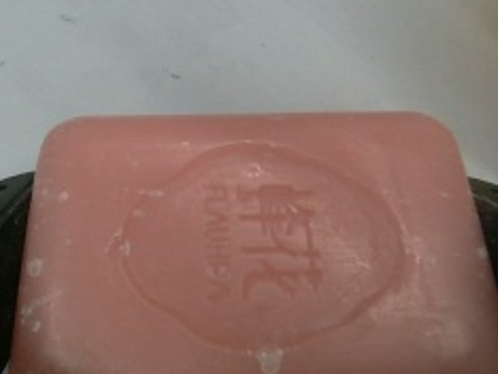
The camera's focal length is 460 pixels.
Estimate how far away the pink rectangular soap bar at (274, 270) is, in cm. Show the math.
Physical size ≈ 7.2 cm
Edges: (22, 275), (488, 266)
Apparent size = sqrt((488 - 22)^2 + (275 - 266)^2) = 466 px
Depth = focal length * physical size / apparent size = 460 * 7.2 / 466 = 7.1 cm
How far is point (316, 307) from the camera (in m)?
0.07
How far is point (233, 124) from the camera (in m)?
0.08
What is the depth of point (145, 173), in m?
0.07
